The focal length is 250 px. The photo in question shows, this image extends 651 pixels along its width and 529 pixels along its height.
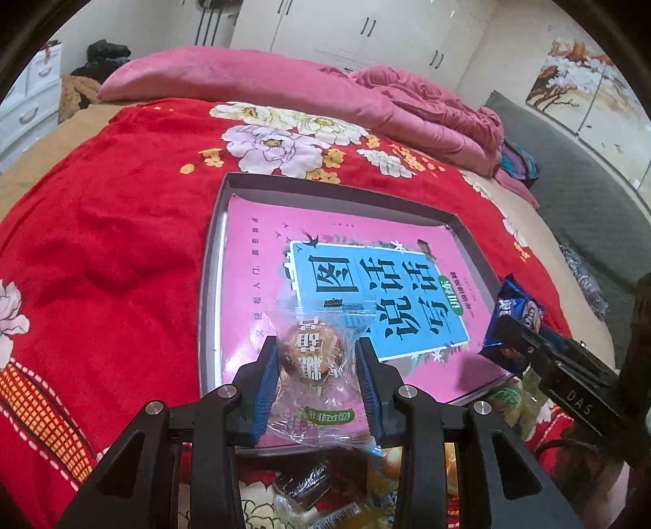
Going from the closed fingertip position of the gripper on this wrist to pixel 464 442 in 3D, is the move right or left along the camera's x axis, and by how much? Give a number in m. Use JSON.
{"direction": "right", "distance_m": 0.046}

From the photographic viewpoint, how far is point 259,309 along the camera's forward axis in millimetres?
173

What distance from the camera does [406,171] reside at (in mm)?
367

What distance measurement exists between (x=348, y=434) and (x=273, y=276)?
0.429 feet

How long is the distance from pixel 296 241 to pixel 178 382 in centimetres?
15.3

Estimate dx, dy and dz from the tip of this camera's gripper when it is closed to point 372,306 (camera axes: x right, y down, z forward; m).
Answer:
(0.043, -0.012, 0.076)

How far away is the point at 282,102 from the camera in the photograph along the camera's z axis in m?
0.44

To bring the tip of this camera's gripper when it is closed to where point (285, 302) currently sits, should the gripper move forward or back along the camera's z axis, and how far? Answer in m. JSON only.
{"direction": "forward", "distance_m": 0.054}

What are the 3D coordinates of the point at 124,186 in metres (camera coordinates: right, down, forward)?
(-0.206, -0.097, 0.191)

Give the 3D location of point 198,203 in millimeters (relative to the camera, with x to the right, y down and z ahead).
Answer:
(-117, -72, 212)

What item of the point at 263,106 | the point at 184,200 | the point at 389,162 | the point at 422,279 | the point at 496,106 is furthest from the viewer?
the point at 496,106

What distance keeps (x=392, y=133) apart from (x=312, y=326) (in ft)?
2.12

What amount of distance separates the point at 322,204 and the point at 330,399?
0.21 metres

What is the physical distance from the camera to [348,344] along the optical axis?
4.55 inches

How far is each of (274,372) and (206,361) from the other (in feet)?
0.17

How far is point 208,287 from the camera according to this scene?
151 mm

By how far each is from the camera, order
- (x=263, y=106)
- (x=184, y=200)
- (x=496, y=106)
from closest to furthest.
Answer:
(x=184, y=200), (x=263, y=106), (x=496, y=106)

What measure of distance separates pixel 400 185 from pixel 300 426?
346 millimetres

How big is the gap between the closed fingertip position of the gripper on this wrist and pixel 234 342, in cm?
6.1

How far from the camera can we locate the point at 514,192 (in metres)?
1.02

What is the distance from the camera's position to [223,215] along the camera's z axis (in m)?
0.20

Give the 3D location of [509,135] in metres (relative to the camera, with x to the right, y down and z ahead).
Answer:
(1.412, -1.078, 1.248)

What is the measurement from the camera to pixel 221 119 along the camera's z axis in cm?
32.8

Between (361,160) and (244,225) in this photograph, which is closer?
(244,225)

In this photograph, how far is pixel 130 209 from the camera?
0.18 meters

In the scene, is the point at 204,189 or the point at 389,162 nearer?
the point at 204,189

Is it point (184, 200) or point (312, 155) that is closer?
point (184, 200)
